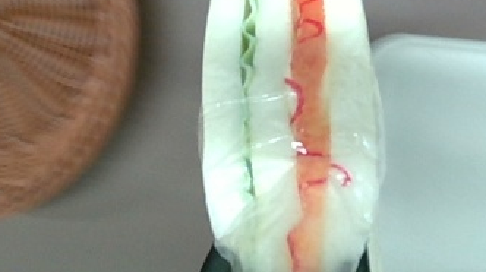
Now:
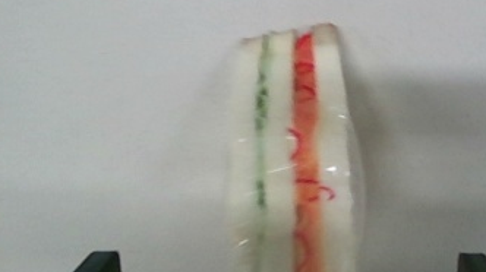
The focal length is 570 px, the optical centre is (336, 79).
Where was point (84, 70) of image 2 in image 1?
[459, 150]
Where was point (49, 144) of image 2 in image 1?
[423, 195]
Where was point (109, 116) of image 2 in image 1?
[469, 181]
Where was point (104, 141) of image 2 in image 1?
[462, 197]
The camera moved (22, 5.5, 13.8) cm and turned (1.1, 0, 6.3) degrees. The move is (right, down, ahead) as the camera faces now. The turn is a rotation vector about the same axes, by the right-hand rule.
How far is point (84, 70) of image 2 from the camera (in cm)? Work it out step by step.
Same point in image 1: (459, 150)
Lens distortion: small
With the camera's turn undone = (459, 150) rotated by (-1.1, 0, -6.3) degrees = (467, 147)
Parallax in x = 467 - 84 = 383 px
Pixels from centre = 467 - 336 = 131 px
Depth = (focal length * move right - pixels from centre * move ahead) / parallax = (570 * 22 - 131 * 13.8) / 383 = (12540 - 1807.8) / 383 = 10732.2 / 383 = 28.0 cm
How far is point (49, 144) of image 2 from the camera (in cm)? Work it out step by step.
Same point in image 1: (423, 195)
Lens distortion: small
With the camera's turn undone = (423, 195) rotated by (-1.1, 0, -6.3) degrees = (436, 196)
Parallax in x = 436 - 49 = 387 px
Pixels from centre = 436 - 336 = 100 px
Depth = (focal length * move right - pixels from centre * move ahead) / parallax = (570 * 22 - 100 * 13.8) / 387 = (12540 - 1380) / 387 = 11160 / 387 = 28.8 cm
